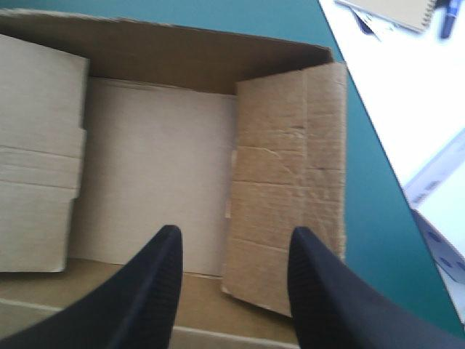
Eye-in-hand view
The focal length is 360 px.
Could you tell me how far to the left or right the notebook near (396, 11) is from the fingers? Roughly is fine.

19 cm right

what is distance of the notebook near (396, 11) to the camera
Roughly is fine.

around 43 cm

up or down in the cam view to aim at the notebook near (396, 11)

up

